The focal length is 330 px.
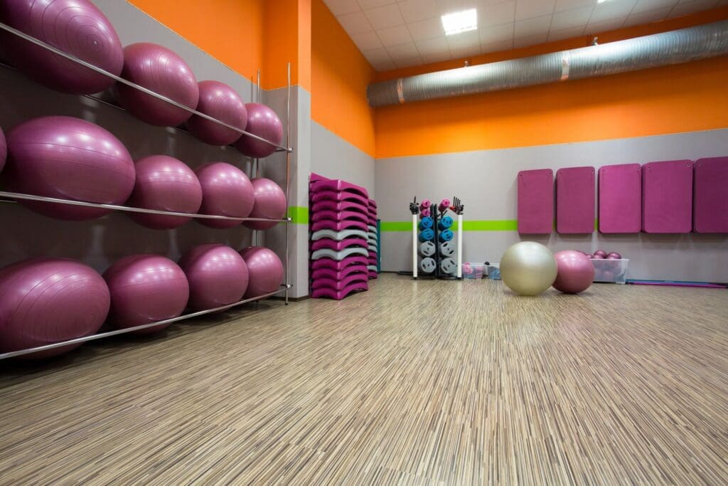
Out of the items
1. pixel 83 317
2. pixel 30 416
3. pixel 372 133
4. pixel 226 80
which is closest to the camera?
pixel 30 416

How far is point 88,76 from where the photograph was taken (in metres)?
1.70

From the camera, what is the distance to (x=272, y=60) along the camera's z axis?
11.6 feet

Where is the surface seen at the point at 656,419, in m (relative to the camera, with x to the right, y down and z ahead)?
(1.01, 0.61, 1.14)

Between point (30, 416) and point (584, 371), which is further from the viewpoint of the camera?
point (584, 371)

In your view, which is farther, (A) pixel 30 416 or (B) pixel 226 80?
(B) pixel 226 80

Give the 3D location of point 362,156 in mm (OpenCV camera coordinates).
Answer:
(-20, -1596, 6066)

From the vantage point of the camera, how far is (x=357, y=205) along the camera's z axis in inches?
151

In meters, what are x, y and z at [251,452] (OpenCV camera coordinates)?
(-0.32, 0.60, 0.95)

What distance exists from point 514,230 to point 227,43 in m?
4.94

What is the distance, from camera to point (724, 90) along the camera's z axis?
4.76 meters

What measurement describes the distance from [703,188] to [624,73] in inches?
81.4

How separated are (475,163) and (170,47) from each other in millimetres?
4883

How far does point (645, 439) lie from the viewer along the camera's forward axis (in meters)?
1.02

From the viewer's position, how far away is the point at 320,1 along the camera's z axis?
14.8 ft

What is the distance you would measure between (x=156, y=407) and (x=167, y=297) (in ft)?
2.87

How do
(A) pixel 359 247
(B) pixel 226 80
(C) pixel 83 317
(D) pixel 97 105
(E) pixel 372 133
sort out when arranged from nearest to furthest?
(C) pixel 83 317, (D) pixel 97 105, (B) pixel 226 80, (A) pixel 359 247, (E) pixel 372 133

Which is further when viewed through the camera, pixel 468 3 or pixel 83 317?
pixel 468 3

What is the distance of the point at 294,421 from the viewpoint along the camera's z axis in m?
1.12

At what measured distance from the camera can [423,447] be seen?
98 cm

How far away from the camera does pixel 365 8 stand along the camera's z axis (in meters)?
4.63

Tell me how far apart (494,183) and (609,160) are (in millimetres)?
1716

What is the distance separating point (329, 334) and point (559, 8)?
17.9 ft
